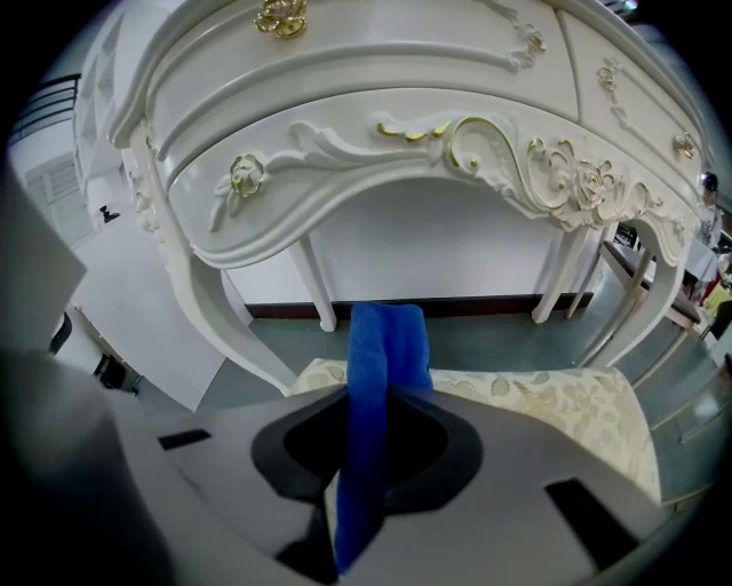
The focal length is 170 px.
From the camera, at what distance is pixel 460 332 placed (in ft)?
2.113

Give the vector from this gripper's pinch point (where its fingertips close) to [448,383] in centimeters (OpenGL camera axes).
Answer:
(6.4, -0.9, -0.4)

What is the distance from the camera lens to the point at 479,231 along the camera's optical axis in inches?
19.45

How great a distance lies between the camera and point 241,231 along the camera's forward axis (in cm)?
10.7

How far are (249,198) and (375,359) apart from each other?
133 millimetres

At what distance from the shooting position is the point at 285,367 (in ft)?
1.223

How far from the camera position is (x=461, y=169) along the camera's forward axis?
83 millimetres

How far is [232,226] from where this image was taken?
0.103m

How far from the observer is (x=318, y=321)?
31.61 inches

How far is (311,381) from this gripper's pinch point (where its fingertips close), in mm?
50

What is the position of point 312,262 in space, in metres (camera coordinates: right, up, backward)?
(-0.185, 0.114, -0.543)

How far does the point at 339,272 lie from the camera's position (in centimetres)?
66.1

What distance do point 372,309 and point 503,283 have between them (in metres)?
0.715

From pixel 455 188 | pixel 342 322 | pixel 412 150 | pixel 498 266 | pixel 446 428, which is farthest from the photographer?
pixel 342 322

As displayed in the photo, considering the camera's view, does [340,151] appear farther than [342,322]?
No

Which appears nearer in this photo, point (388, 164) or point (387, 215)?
point (388, 164)

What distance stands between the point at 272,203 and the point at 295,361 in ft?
2.265

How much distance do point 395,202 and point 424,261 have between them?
0.228 metres

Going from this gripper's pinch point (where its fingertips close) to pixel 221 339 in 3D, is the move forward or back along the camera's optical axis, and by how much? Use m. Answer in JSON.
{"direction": "forward", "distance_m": 0.120}

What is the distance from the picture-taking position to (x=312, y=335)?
741mm

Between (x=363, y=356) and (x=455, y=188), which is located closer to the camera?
(x=363, y=356)

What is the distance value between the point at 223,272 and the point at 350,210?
72.1 cm

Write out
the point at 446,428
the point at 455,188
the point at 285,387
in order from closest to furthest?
the point at 446,428, the point at 285,387, the point at 455,188

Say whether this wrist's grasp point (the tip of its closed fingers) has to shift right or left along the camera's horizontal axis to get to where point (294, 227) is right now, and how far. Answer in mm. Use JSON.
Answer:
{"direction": "left", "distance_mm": 45}

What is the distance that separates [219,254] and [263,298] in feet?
2.629

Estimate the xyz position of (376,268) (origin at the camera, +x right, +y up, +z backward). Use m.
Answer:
(0.027, 0.108, -0.630)

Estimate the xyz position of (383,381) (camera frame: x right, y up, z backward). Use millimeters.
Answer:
(9, -51, -98)
